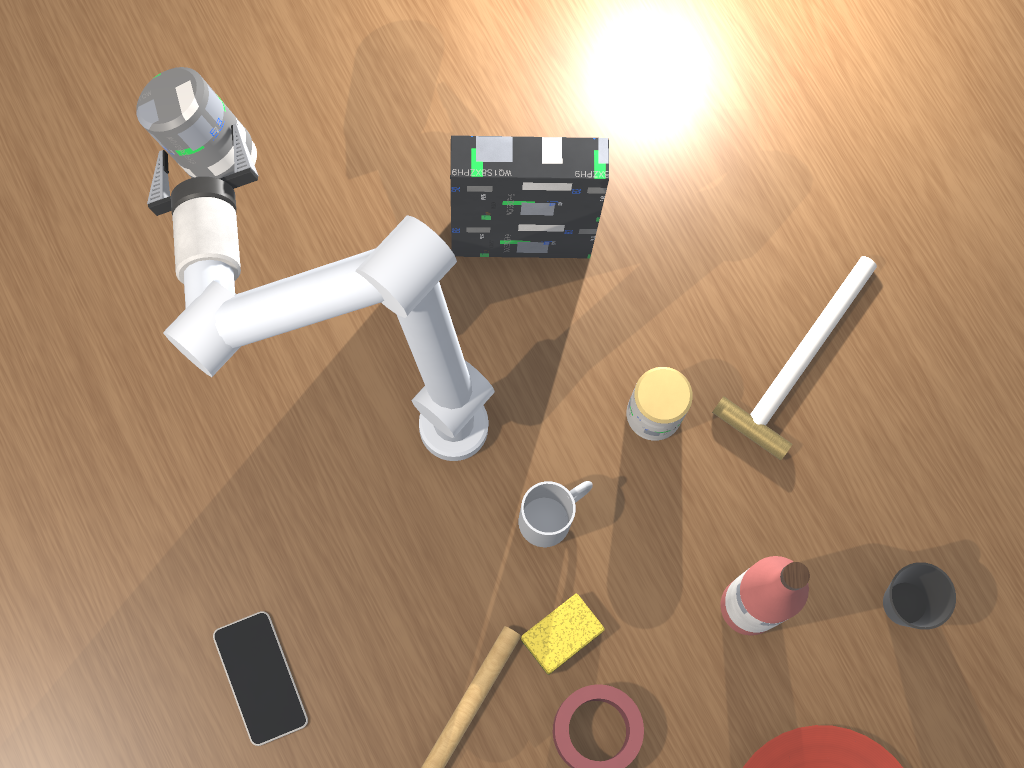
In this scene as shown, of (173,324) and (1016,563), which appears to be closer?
(173,324)

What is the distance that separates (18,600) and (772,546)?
97.4 cm

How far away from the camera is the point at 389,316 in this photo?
2168 mm

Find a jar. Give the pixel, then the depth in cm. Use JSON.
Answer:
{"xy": [191, 123], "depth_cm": 175.8}

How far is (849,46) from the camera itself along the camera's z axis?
7.505 ft

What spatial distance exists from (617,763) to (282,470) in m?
0.572

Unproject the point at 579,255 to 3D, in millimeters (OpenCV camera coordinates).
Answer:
(91, -174, 2185)

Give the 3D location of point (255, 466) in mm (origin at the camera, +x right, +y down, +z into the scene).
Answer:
(-336, 108, 2112)

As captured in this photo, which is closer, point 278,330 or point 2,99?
point 278,330

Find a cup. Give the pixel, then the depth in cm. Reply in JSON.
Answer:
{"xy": [920, 597], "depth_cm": 209.2}

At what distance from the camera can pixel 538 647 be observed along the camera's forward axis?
6.661ft

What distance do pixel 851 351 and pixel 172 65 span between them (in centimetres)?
101.7

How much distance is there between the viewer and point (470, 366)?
6.359 feet

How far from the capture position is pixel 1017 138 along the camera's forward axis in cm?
226.0

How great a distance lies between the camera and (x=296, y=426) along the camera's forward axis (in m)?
2.127

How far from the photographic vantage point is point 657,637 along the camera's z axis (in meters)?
2.073

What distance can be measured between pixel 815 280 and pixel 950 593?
461 millimetres

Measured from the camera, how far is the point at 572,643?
6.669 ft
